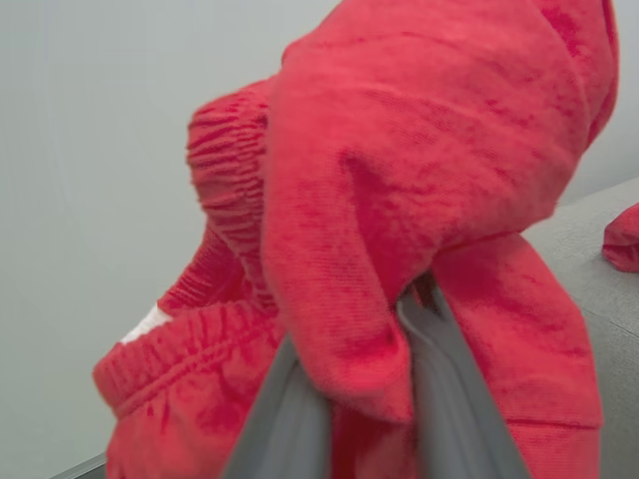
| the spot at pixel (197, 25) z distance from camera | 52.8 centimetres |
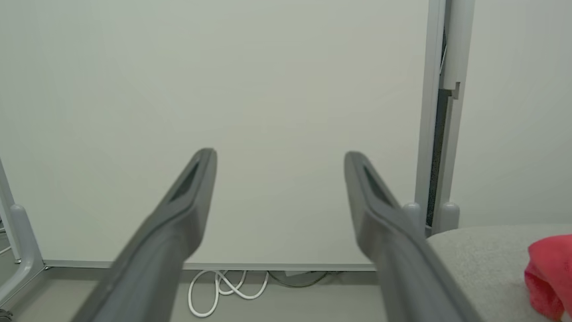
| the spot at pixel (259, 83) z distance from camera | 63.9 centimetres |
